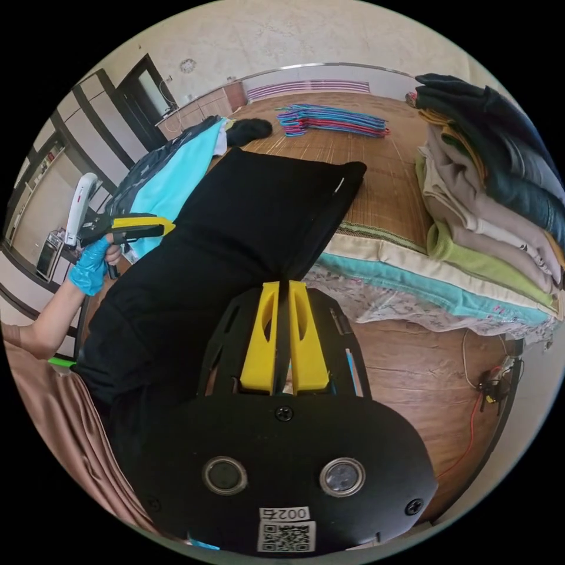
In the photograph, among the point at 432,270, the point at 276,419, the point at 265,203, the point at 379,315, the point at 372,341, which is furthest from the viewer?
the point at 372,341

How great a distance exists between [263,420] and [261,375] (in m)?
0.02

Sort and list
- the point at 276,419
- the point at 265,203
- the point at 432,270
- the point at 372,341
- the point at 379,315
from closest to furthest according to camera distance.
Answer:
the point at 276,419
the point at 432,270
the point at 265,203
the point at 379,315
the point at 372,341

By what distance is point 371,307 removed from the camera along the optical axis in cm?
35.3

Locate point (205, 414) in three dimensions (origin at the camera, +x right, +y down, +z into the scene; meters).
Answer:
(-0.027, 0.043, 0.042)

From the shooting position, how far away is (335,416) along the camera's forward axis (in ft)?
0.14

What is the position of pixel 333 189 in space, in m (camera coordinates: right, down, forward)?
(0.085, -0.166, 0.253)

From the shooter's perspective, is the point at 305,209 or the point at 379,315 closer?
the point at 305,209

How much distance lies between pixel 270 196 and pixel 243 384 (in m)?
0.30

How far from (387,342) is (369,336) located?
98 millimetres

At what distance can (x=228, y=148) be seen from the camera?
0.48 m

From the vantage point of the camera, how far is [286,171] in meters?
0.31

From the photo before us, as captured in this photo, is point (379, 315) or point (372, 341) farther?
point (372, 341)

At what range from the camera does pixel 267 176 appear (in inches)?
12.30

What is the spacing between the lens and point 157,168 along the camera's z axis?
39.7 centimetres

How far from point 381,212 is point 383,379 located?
2.482 feet

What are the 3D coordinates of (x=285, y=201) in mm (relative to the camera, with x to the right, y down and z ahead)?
(1, -147, 269)

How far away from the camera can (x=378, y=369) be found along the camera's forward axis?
65.5 cm

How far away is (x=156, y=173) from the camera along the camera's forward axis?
37.4cm

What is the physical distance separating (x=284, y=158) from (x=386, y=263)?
33.6 centimetres

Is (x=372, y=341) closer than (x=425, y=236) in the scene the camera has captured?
No

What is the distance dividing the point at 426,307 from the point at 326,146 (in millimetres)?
487

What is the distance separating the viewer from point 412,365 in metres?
0.62
